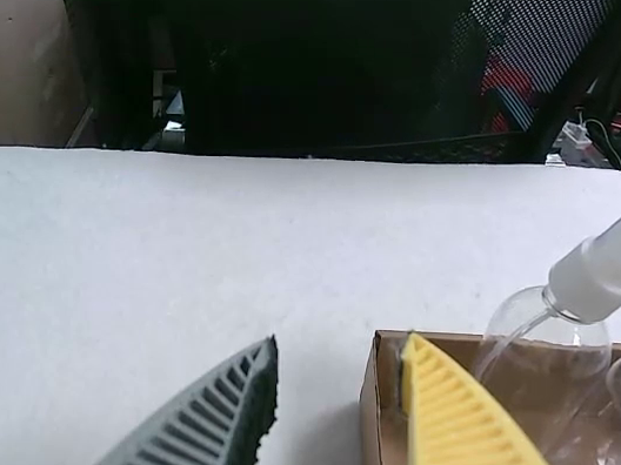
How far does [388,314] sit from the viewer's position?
29.8 cm

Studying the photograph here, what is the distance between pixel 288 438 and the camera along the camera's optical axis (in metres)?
0.24

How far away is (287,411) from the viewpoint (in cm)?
24.9

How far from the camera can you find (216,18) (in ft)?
1.67

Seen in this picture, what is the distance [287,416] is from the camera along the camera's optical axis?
0.812 ft

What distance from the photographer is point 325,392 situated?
0.26 meters

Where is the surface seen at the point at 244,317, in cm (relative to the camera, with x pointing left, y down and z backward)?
(3.6, 4.7, -29.1)

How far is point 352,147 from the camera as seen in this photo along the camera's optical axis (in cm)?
61.6

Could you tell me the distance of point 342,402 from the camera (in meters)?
0.26

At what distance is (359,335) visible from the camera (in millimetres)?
284
